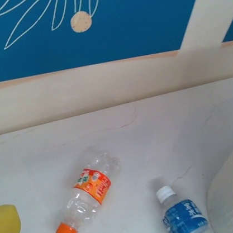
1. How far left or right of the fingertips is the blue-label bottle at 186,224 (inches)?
Best guess: 3.6 in to the right.
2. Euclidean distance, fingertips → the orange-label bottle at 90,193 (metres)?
It measures 0.271 m.
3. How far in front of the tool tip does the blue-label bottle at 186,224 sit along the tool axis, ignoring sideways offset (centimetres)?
Roughly 17.2 cm.
